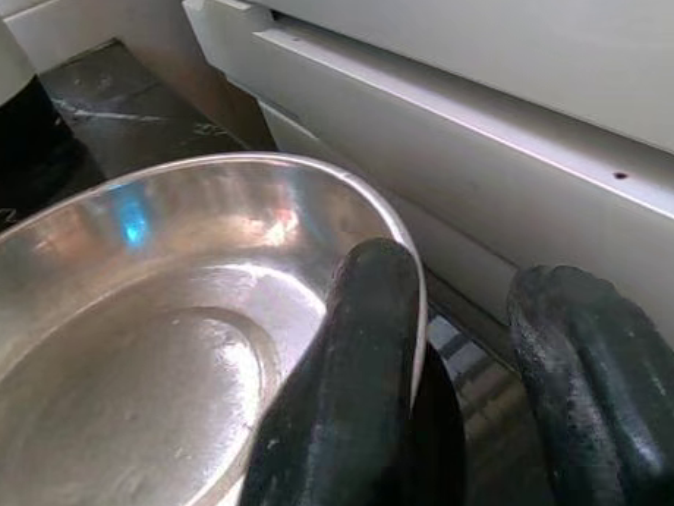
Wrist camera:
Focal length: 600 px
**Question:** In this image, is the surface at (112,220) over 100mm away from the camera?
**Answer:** yes

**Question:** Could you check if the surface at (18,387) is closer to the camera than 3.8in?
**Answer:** no

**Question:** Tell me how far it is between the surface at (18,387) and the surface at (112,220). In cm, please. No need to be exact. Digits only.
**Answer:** 7

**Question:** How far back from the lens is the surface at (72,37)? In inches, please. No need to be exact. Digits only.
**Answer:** 20

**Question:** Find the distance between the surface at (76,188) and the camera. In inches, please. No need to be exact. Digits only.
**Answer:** 13

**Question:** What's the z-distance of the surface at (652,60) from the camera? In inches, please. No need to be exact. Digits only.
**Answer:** 5

